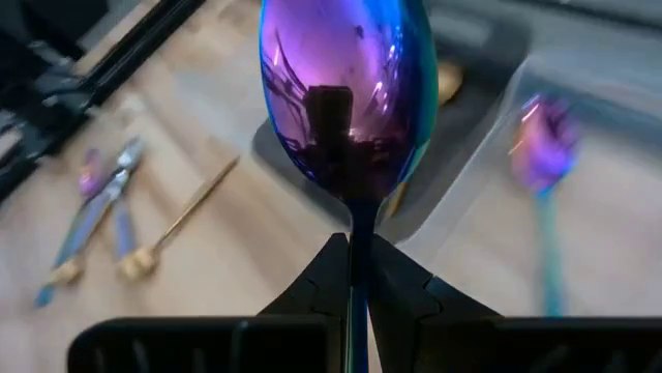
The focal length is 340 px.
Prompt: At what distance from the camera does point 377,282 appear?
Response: It's roughly 0.087 meters from the lens.

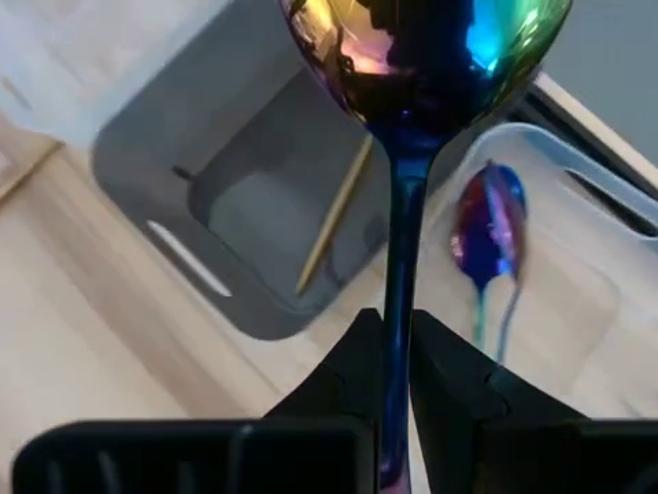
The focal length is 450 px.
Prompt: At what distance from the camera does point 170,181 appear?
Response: It's roughly 0.285 meters from the lens.

